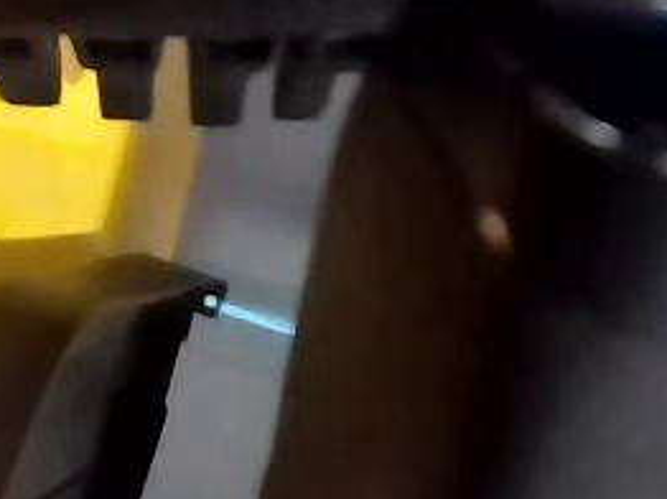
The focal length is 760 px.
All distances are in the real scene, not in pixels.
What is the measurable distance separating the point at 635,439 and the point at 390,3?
33mm

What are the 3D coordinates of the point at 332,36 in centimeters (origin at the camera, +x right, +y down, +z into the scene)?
(0.0, -2.0, 7.2)

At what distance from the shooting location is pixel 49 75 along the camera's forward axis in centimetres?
11.2

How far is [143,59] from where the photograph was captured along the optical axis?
0.315ft

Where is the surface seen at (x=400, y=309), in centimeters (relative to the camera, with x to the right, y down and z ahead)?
(0.5, 0.5, 6.2)

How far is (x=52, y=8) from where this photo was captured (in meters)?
0.058

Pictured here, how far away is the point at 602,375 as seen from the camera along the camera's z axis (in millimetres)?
49

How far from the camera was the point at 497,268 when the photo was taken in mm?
51

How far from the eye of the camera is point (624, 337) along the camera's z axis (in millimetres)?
48

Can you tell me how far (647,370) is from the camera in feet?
0.159

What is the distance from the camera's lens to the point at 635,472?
51 millimetres

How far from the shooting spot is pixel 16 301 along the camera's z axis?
193 millimetres

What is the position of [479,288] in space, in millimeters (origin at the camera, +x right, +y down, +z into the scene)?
(9, 2, 52)
